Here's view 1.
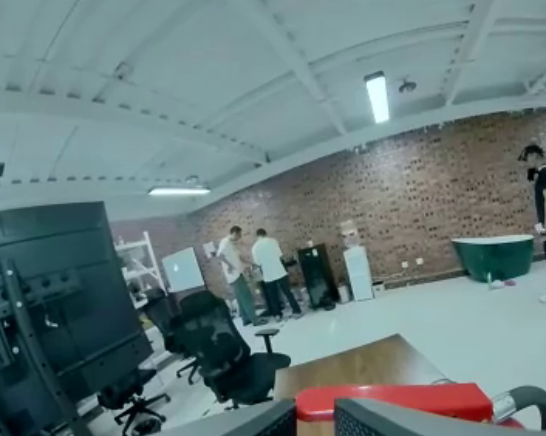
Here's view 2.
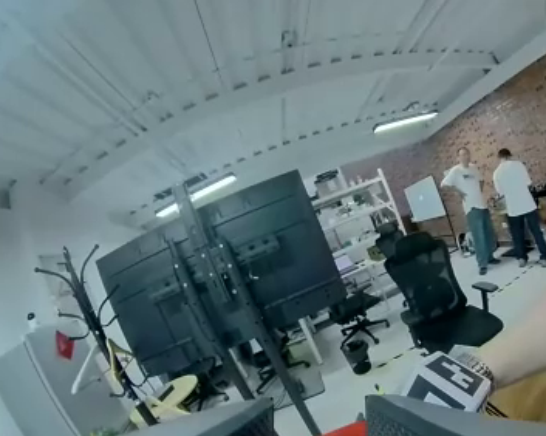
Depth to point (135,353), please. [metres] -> Estimated at 1.1 m.
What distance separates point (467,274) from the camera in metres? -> Estimated at 2.6 m.
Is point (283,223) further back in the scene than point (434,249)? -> No.
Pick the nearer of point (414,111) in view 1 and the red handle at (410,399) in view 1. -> The red handle at (410,399) in view 1 is closer to the camera.
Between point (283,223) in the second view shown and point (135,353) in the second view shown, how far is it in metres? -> Roughly 1.1 m.
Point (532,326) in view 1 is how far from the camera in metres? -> Estimated at 1.1 m.
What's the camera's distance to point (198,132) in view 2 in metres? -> That's 2.7 m.
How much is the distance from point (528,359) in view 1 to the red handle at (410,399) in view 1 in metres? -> approx 2.1 m
